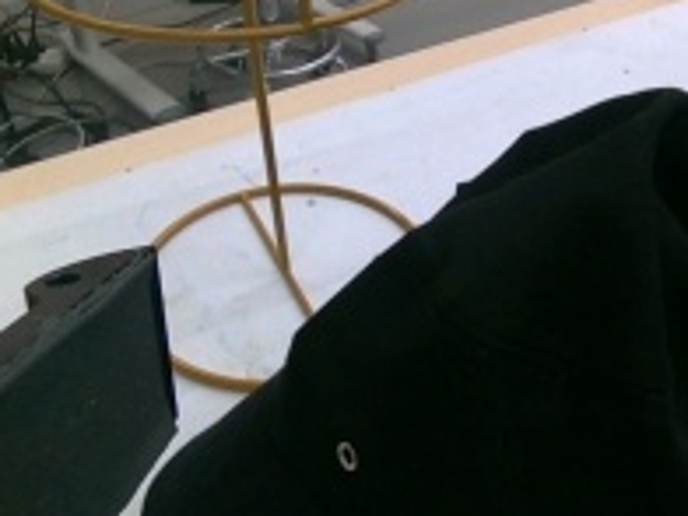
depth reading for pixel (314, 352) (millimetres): 235
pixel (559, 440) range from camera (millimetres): 187
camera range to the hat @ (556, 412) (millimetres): 184
